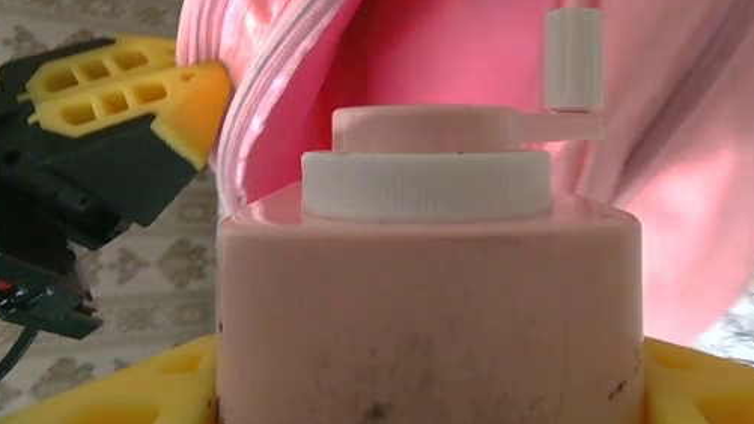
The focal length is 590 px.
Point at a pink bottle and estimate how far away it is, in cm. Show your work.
Pixel: (428, 292)
Edges: (220, 255), (638, 255)
Span in the image = 638 - 220 = 418 px
Actual span ~ 5.2 cm
Distance = focal length * actual span / span in the image = 590 * 5.2 / 418 = 7.3 cm
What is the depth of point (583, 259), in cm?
7.0
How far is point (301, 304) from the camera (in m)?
0.068
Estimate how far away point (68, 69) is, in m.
0.209
